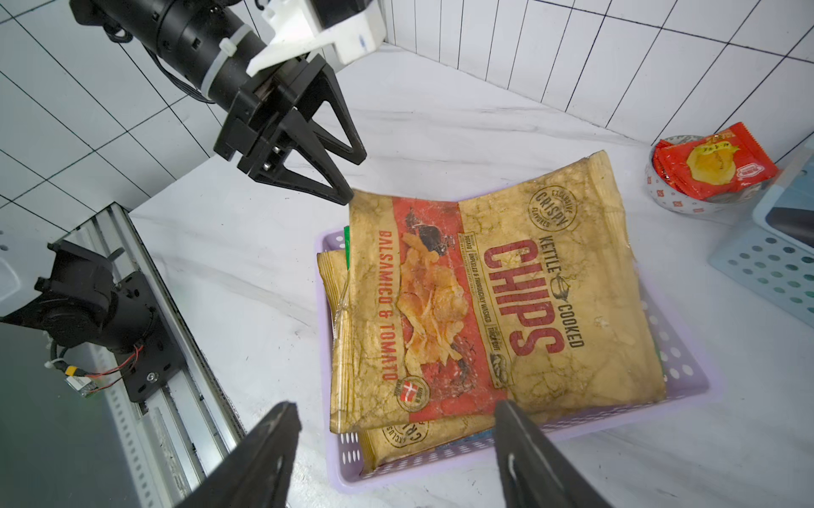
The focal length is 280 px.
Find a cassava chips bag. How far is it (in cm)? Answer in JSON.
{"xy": [493, 307], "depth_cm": 28.8}
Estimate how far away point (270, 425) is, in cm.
7.9
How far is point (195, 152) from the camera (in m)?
0.626
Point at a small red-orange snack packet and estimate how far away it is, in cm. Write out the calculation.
Location: (719, 164)
Edges: (707, 137), (724, 193)
Size in the image = sqrt((724 - 707)**2 + (193 - 137)**2) = 59 px
Actual size ~ 7.3 cm
Depth = focal length * actual size / size in the image = 280 * 7.3 / 59 = 34.6 cm
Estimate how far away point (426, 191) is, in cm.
48.6
